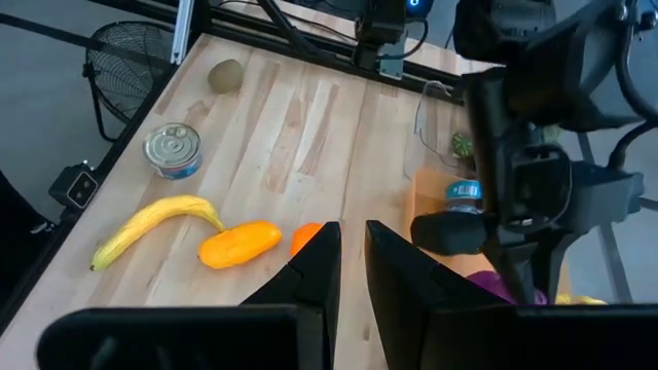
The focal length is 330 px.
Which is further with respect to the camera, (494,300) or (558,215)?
(558,215)

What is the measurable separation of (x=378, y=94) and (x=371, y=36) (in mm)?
126

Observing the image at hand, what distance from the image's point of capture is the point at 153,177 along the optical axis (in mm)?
535

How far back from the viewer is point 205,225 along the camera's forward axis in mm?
511

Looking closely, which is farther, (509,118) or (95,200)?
(95,200)

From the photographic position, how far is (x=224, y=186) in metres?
0.55

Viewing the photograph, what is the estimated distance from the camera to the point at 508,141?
25.8cm

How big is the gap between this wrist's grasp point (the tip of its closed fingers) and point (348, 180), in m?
0.49

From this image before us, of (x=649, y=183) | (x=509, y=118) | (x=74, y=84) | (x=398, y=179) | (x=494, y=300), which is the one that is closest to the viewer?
(x=494, y=300)

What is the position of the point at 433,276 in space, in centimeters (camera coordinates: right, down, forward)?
(2.2, 2.0, 6.9)

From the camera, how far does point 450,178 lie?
56.1 centimetres

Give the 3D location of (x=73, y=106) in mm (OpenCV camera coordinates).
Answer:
(-1179, -353, 1542)

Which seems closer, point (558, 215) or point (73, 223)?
point (558, 215)

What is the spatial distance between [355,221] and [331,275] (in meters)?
0.49

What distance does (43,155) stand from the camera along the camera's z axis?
140.0 centimetres

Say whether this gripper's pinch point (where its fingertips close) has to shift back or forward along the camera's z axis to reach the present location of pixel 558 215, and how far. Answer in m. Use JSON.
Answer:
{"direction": "forward", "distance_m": 0.117}

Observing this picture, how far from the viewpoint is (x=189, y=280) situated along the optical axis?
0.47 m

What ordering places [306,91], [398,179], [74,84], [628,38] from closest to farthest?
[628,38]
[398,179]
[306,91]
[74,84]

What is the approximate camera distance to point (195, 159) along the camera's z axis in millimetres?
529

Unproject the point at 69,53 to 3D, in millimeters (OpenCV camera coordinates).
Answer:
(-1313, -654, 1689)

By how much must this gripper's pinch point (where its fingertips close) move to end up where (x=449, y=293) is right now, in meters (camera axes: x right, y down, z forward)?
(0.013, 0.002, -0.047)

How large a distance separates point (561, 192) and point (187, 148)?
19.14 inches

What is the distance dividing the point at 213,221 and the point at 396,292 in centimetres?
46.8

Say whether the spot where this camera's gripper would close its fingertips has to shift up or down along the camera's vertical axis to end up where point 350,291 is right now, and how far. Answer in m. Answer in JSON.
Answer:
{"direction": "down", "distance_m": 0.145}

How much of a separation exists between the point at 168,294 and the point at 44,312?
145 millimetres

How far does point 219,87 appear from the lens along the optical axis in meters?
0.63

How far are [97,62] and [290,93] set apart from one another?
977 mm
